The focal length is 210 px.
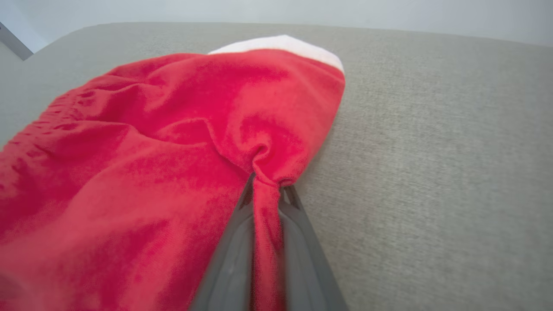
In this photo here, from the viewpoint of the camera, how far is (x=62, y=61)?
1.007 ft

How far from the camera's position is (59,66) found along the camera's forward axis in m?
0.297

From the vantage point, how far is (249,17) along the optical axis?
40.2 cm

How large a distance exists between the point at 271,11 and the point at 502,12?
346mm

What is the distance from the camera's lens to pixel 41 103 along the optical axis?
0.231 metres

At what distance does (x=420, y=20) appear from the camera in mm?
310

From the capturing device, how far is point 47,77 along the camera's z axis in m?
0.280

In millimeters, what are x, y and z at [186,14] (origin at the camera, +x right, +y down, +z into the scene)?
(-192, -332, 440)

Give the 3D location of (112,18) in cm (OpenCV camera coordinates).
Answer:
(-41.5, -38.6, 51.0)

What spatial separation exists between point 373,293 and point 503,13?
0.419 metres

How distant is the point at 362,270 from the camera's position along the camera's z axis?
88 mm

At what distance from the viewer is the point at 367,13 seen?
0.330 meters

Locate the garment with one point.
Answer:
(151,129)
